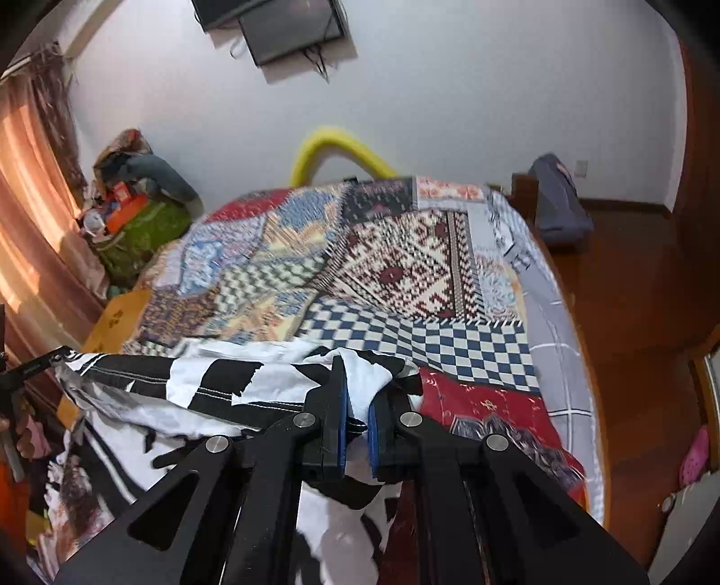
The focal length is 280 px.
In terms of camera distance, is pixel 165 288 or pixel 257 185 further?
pixel 257 185

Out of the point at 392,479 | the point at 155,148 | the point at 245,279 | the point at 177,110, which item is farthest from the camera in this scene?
the point at 155,148

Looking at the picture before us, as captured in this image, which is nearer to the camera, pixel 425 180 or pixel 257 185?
pixel 425 180

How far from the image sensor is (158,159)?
112.9 centimetres

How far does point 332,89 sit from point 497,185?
90.5 cm

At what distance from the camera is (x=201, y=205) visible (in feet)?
4.853

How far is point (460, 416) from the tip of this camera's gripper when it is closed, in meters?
0.100

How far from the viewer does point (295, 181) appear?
4.243 feet

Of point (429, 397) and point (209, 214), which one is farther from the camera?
point (209, 214)

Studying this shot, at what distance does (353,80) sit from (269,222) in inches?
33.45

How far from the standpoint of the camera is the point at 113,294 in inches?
51.47

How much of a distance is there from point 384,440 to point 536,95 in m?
1.437

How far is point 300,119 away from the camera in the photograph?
1.071 metres

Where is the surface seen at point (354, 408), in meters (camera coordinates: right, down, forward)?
(0.001, 0.042, 0.101)

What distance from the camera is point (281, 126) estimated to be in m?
1.099

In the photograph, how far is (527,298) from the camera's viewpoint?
31.8 centimetres

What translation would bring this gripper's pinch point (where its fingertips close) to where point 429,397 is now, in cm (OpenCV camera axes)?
(5.8, 3.7, 6.6)

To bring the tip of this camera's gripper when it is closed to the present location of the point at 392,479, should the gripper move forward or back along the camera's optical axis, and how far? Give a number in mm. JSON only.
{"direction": "back", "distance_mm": 61}

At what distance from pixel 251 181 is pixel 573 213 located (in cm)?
155.4

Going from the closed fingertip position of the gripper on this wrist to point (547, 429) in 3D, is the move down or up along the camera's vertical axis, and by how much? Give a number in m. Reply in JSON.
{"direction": "down", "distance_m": 0.066}

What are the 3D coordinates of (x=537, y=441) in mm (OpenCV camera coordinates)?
(134, 102, 148)

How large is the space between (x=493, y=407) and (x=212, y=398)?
7.65 inches

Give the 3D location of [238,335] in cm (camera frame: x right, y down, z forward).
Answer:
(-15.0, 4.8, 34.8)

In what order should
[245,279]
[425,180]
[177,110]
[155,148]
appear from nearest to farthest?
[245,279] → [425,180] → [177,110] → [155,148]

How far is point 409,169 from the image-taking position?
120.3 cm

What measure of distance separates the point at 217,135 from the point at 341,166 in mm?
688

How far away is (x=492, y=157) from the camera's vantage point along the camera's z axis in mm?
1071
